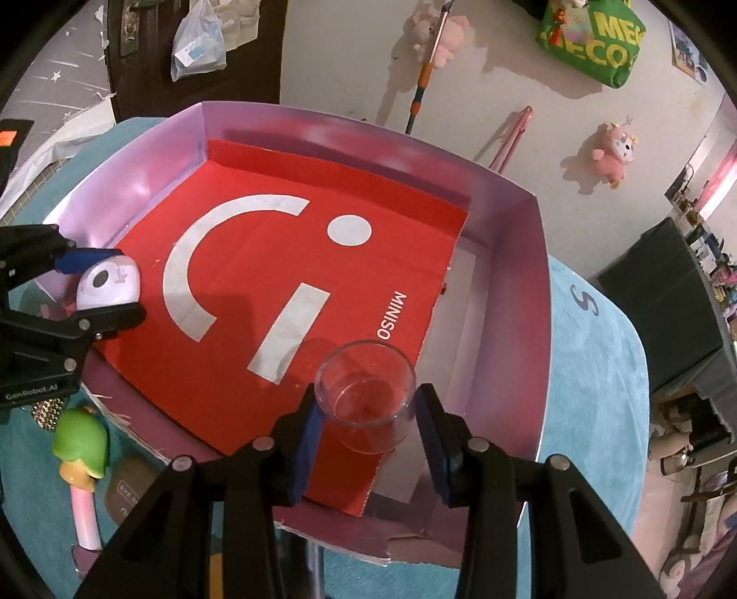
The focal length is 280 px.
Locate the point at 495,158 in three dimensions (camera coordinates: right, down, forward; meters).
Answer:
(0.492, -0.629, 0.893)

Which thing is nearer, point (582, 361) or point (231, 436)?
point (231, 436)

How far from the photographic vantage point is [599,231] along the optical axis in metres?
0.903

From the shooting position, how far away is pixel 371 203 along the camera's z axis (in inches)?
8.32

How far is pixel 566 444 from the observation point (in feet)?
0.490

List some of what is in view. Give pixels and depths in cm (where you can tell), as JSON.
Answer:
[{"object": "teal star-patterned cloth", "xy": [594, 368], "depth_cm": 18.5}, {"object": "green-topped toy", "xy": [80, 437]}, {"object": "box", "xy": [520, 276], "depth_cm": 15.2}, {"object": "clear glass cup", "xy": [365, 396]}]

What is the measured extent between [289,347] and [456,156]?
0.550ft

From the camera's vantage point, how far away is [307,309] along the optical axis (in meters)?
0.166

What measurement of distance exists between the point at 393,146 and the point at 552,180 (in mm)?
1092

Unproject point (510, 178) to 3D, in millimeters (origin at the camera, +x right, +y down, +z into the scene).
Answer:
(585, -585, 957)

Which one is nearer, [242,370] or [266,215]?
[242,370]

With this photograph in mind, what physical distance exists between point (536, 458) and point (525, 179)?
120.4cm

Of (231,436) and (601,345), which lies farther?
(601,345)

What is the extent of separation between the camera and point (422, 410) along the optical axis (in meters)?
0.103

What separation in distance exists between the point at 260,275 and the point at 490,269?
0.562ft

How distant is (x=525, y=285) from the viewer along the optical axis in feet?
0.464

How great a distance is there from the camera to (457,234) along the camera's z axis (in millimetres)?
203

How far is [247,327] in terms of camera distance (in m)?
0.154
